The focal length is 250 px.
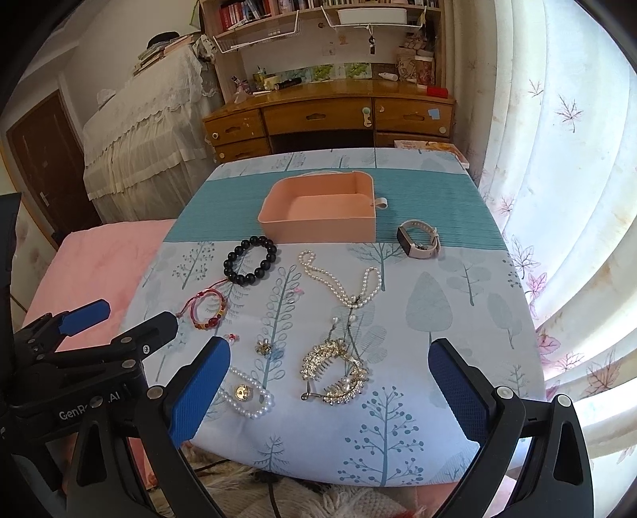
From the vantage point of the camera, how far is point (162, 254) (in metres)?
0.422

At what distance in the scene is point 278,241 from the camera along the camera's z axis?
38.5 centimetres

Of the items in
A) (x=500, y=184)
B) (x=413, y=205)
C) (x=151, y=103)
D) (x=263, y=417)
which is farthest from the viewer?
(x=151, y=103)

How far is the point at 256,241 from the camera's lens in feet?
1.275

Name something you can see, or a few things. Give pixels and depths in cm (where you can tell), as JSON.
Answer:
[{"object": "red cord bracelet", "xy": [207, 309]}, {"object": "smart watch", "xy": [418, 239], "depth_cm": 36.0}, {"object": "long pearl necklace", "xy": [342, 298]}, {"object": "pink open box", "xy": [323, 215]}, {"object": "black bead bracelet", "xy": [250, 261]}, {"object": "gold hair comb", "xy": [335, 371], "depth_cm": 25.6}]

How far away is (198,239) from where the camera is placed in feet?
1.417

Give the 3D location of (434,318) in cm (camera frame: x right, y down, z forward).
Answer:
(13.0, 5.7, 27.6)

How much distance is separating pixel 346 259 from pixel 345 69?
1.414 meters

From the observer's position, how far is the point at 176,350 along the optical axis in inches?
11.42

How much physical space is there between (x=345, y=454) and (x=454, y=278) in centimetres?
25.6

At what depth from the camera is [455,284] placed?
0.301 m

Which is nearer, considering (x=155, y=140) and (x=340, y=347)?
(x=340, y=347)

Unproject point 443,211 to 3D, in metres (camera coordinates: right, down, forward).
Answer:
(0.204, -0.107, 0.394)

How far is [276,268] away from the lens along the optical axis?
1.173 feet

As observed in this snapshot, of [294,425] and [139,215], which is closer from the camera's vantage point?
[294,425]

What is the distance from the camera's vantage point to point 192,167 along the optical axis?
111.2cm

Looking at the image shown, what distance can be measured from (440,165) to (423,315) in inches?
15.73

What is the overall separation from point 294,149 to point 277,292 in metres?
0.990
